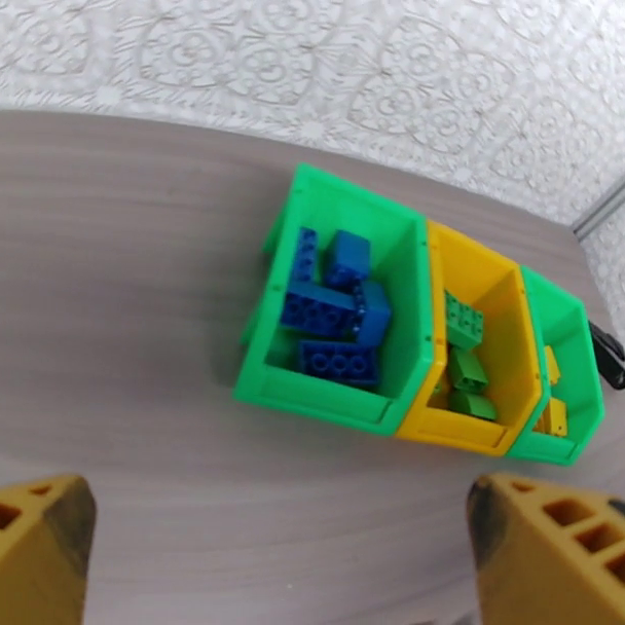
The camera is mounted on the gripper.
To avoid a collision with the small blue brick near column 374, row 310, should the gripper sidestep left or right?
left

To reach the small blue brick near column 374, row 310, does the yellow bin near column 474, row 271 need to go left or right, judging by the image?
left

Does pushing the gripper 620 millimeters ahead make its fingertips overshoot the yellow bin near column 474, row 271? (yes/no)
yes

which way sideways does the green lego near column 465, row 322 need to go in the picture to line up with the gripper?
left

